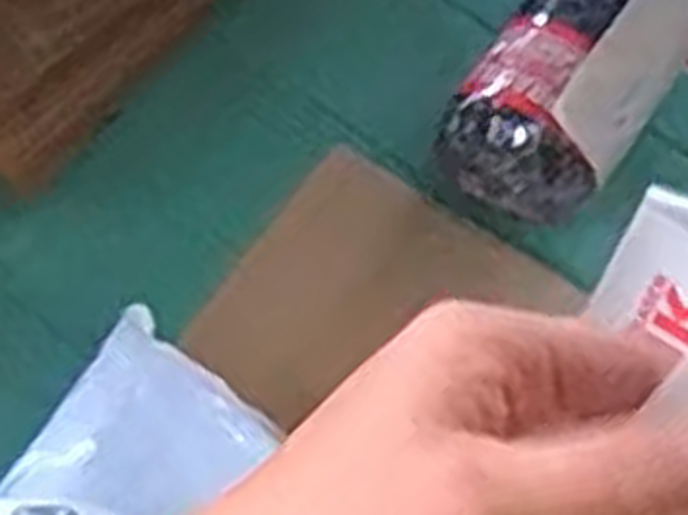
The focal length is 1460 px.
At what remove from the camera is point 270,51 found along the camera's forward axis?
726 millimetres

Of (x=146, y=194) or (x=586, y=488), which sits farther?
(x=146, y=194)

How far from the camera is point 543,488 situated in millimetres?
265

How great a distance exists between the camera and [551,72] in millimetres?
655

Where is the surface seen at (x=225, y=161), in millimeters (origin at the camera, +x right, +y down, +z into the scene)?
(-58, -47, 720)

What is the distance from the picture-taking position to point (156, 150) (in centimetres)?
71.7

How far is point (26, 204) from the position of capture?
70.2 centimetres

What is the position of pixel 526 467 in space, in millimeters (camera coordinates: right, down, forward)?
(33, 39, 267)

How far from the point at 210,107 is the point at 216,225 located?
0.192ft

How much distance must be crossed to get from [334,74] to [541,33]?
111 millimetres

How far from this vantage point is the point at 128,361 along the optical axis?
65.6cm

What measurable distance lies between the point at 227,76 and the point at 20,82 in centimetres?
11.0

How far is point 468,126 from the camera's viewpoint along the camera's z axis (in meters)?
0.664

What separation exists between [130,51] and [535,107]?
19.7cm

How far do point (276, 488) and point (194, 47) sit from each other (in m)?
0.464

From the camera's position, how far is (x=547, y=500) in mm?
265

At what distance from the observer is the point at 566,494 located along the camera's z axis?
26.5cm

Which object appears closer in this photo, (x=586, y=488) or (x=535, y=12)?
(x=586, y=488)

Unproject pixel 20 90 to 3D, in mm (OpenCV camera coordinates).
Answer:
(-147, -76, 664)

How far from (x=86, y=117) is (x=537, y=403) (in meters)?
0.448
